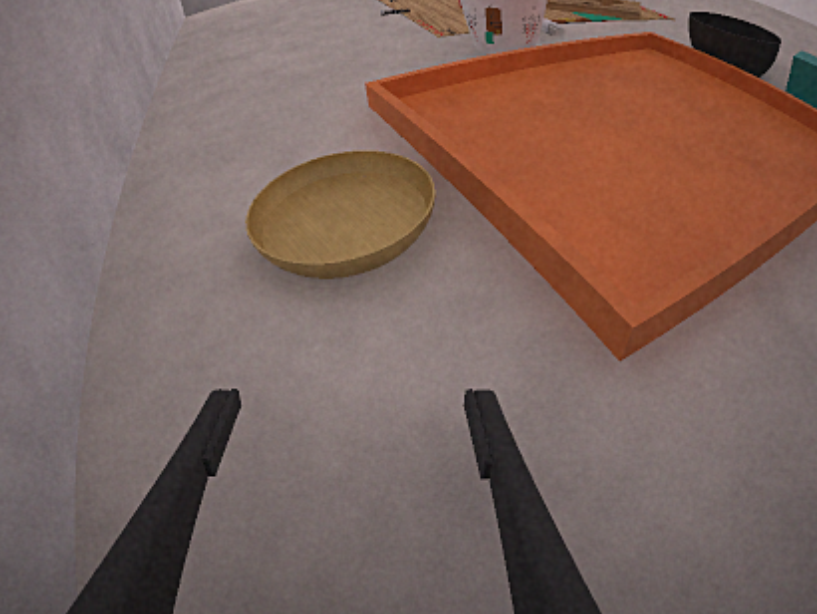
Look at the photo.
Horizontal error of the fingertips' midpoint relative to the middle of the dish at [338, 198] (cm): 12
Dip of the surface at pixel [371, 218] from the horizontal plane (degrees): 0
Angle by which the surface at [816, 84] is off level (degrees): 90
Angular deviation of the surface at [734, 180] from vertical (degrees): 90
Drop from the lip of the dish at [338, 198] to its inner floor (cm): 1
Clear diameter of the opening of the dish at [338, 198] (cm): 9
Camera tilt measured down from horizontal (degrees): 48
